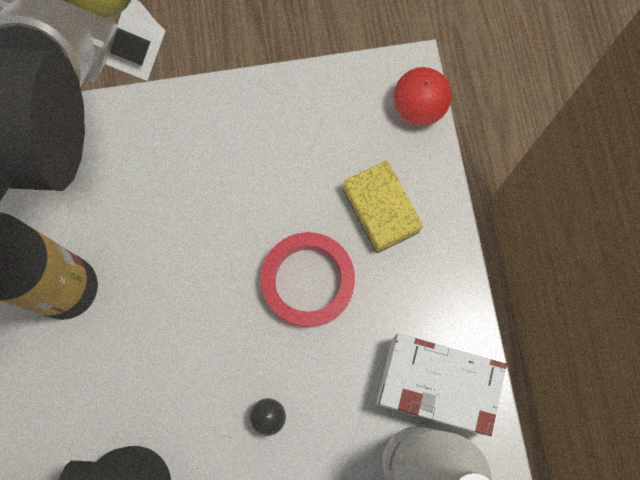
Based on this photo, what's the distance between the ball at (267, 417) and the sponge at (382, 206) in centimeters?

about 26.6cm

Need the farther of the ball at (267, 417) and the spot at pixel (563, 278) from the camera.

the spot at pixel (563, 278)

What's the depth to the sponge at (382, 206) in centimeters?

about 79.0cm

